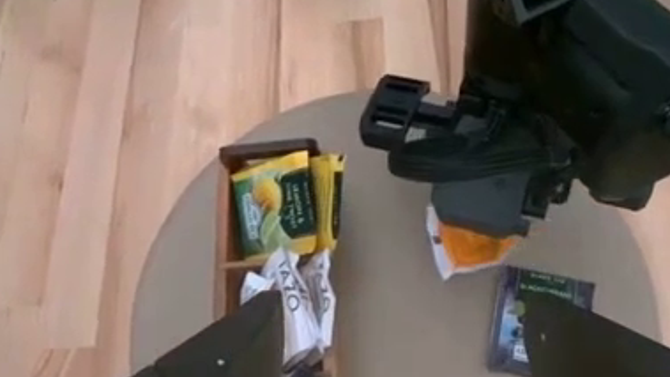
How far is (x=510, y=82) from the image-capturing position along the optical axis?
0.28 metres

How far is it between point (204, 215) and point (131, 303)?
86 millimetres

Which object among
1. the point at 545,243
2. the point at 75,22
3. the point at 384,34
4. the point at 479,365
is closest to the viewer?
the point at 479,365

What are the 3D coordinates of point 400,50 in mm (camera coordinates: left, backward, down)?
(-58, -508, -121)

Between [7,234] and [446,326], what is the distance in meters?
0.36

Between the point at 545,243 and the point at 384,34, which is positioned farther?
the point at 384,34

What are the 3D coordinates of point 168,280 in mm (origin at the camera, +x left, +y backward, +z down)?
(127, -440, 71)

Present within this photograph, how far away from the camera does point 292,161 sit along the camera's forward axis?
0.38 m

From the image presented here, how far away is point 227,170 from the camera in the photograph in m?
0.40

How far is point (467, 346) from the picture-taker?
1.284ft

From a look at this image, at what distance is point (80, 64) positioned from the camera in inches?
21.37

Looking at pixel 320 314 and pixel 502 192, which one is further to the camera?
pixel 320 314

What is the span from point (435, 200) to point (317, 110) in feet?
0.67

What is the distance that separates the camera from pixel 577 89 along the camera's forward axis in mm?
235

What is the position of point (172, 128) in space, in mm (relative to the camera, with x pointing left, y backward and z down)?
(139, -500, -51)

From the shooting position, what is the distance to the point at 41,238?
469 millimetres

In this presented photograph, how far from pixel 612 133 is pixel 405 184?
0.761 feet

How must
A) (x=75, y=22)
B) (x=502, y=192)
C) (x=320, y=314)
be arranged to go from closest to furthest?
(x=502, y=192), (x=320, y=314), (x=75, y=22)

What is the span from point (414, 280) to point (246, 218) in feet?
0.43

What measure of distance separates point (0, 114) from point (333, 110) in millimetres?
303

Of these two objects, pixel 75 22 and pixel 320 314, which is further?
pixel 75 22

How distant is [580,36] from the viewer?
231 millimetres

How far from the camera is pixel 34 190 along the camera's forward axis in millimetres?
490
